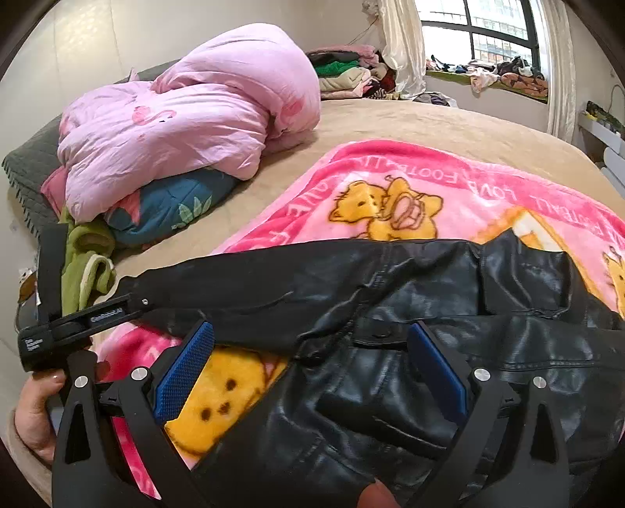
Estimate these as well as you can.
Please compare the spot at 341,264 and the spot at 264,117 and say which is nearer to the camera. Use a full sentence.

Of the spot at 264,117 and the spot at 341,264, the one nearer the lens is the spot at 341,264.

Which is nearer to us in this shot, the spot at 421,333 or the spot at 225,437? Use a full sentence.

Between the spot at 225,437 and the spot at 421,333, the nearer to the camera turns out to be the spot at 421,333.

What's the camera's distance to the spot at 325,290? Use a full sentence.

The spot at 325,290 appears at a camera distance of 10.1 inches.

Of the spot at 432,284 and the spot at 175,378, which one is farther from the camera? Use a full sentence.

Of the pair the spot at 175,378 and the spot at 432,284, the one farther out is the spot at 432,284.

